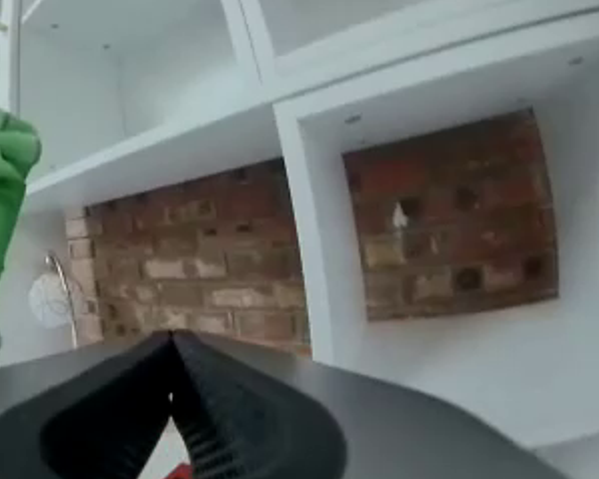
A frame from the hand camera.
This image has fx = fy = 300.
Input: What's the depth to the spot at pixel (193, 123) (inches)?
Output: 9 inches
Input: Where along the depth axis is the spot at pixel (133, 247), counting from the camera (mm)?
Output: 660 millimetres
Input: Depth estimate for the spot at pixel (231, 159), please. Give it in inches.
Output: 16 inches
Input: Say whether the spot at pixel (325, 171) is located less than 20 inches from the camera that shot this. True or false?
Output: true
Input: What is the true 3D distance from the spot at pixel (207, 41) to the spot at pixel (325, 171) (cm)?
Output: 38 centimetres
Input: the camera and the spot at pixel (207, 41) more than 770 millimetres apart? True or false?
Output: false
